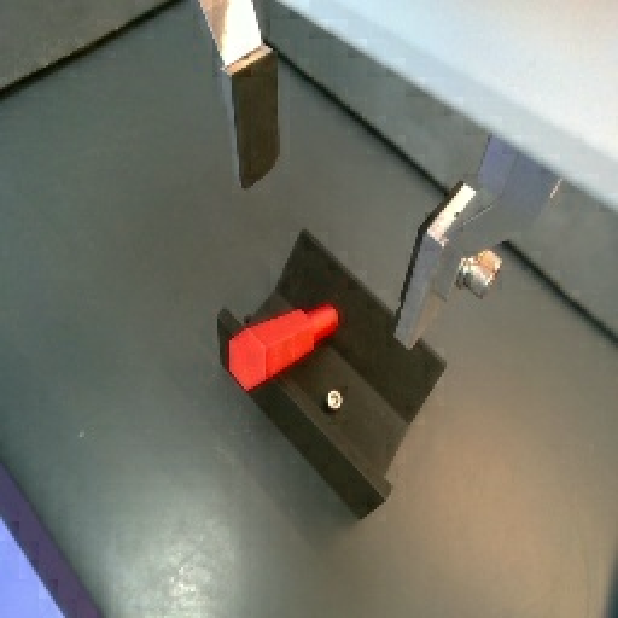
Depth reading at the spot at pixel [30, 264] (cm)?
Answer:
26.7 centimeters.
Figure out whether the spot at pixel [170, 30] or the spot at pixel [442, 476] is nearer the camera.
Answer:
The spot at pixel [442, 476].
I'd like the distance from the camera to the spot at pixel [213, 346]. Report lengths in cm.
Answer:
26.3 centimeters.
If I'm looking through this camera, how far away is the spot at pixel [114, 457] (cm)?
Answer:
22.5 centimeters.
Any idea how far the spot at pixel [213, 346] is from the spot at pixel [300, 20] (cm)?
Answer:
28.2 centimeters.
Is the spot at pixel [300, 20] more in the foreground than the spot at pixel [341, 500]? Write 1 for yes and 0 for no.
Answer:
0
